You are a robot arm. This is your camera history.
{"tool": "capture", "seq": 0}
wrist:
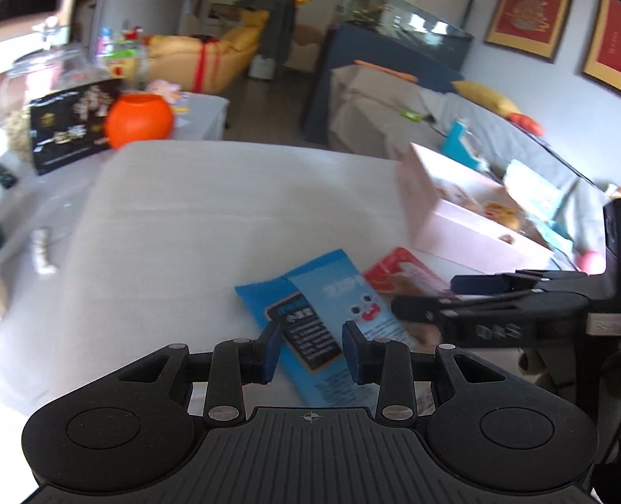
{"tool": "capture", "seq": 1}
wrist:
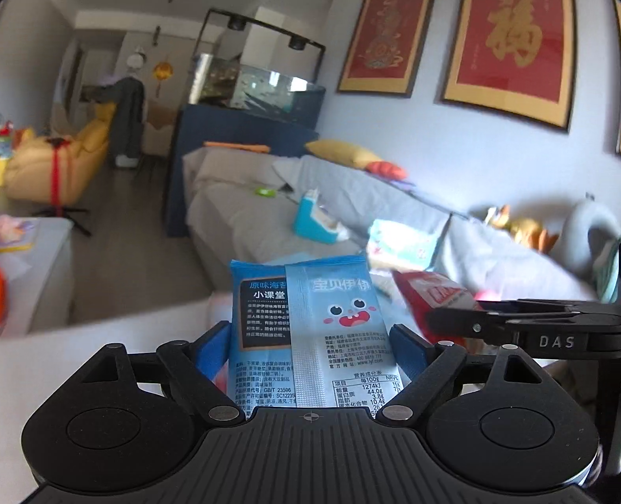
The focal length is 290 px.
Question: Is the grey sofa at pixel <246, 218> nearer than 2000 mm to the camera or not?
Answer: Yes.

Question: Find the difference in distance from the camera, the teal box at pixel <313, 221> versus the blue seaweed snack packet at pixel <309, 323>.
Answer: Just about 938 mm.

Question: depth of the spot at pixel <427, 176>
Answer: That's 1367 mm.

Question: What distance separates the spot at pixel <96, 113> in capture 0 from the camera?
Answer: 460 mm, roughly.

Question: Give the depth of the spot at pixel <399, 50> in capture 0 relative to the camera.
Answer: The camera is 1534 mm from the spot at pixel <399, 50> in capture 0.

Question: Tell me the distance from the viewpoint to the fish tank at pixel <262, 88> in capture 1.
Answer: 1891 mm, roughly.

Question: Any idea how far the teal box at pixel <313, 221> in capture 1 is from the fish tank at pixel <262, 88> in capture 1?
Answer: The distance is about 1401 mm.

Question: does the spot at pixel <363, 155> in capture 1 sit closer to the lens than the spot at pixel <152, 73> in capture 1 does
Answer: Yes.

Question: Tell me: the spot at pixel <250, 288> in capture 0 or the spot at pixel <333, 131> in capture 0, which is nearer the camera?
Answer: The spot at pixel <250, 288> in capture 0 is the nearer one.

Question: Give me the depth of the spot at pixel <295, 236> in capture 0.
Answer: About 274 mm.

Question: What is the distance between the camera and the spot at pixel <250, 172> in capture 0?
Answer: The spot at pixel <250, 172> in capture 0 sits about 345 mm away.

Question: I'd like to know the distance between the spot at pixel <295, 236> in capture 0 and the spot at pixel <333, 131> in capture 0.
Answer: roughly 1600 mm

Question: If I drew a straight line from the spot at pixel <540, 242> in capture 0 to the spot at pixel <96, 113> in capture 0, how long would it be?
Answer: Around 852 mm.

